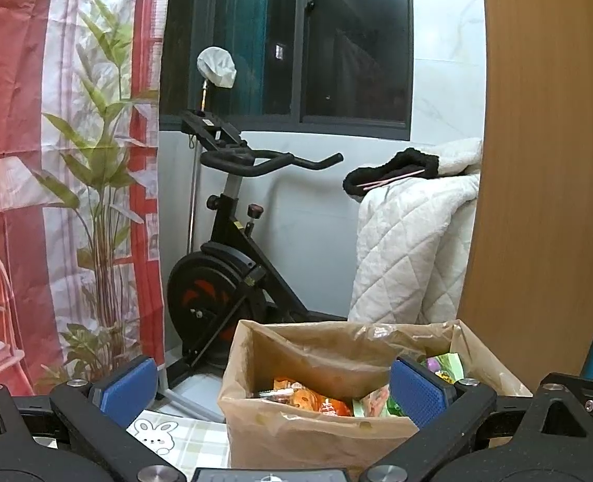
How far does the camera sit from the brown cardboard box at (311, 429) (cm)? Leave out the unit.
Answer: 29
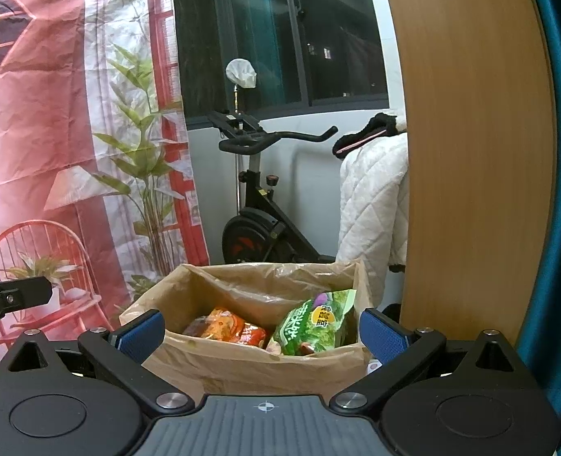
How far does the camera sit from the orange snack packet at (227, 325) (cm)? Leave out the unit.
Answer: 44
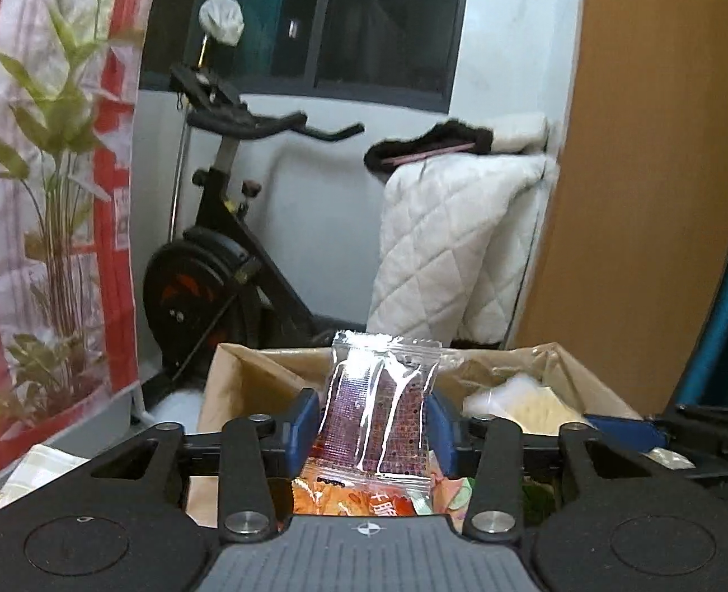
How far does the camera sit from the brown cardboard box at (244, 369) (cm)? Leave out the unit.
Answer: 30
